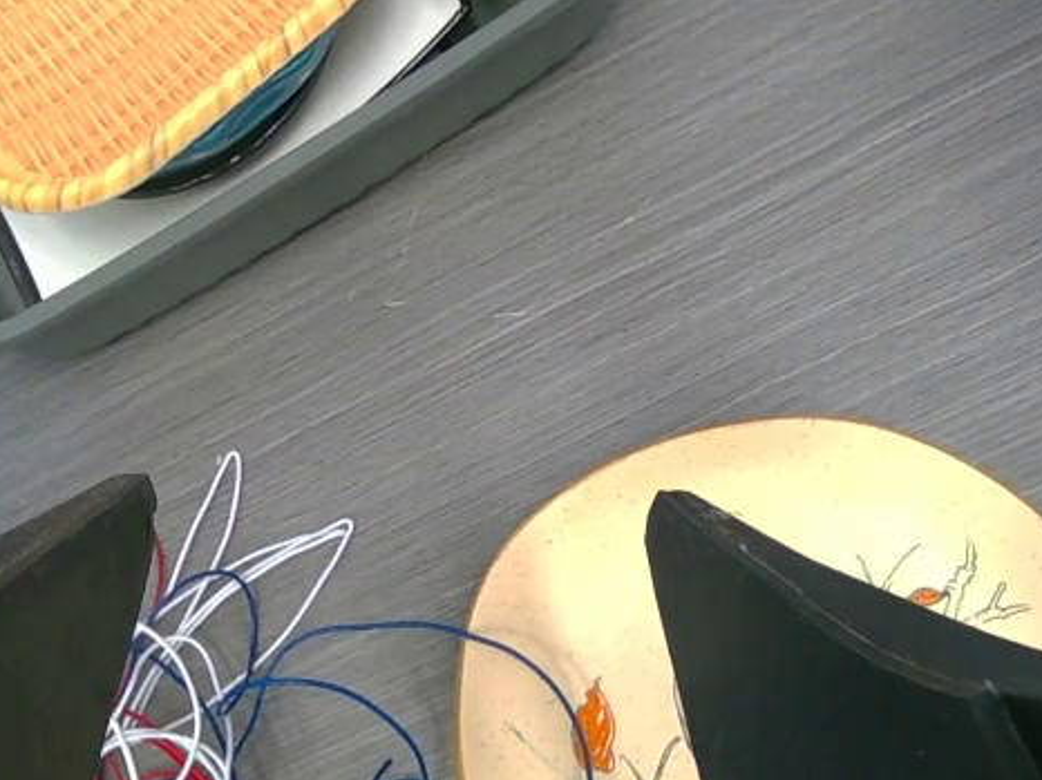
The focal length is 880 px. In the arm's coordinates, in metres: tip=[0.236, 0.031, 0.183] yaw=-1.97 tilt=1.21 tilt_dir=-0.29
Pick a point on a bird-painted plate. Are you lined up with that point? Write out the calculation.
Bird-painted plate: at (868, 499)
Spot straight below the gripper: (526, 602)
Error right in the image ≈ 0.109 m
Error up in the image ≈ 0.030 m
Image right, in the arm's axes = (cos(yaw), sin(yaw)) = (cos(-1.97), sin(-1.97)) = (-0.389, -0.921)
Image up, in the arm's axes = (-sin(yaw), cos(yaw)) = (0.921, -0.389)
Move = error right × image right + error up × image up = 0.109 × (-0.389, -0.921) + 0.030 × (0.921, -0.389) = (-0.015, -0.112) m
Target = tip + move = (0.236, 0.031) + (-0.015, -0.112) = (0.221, -0.081) m
Distance to move = √((-0.015)² + (-0.112)²) = 0.113 m
Lined up (within 0.02 m)? 0.113 ≥ 0.02, so no
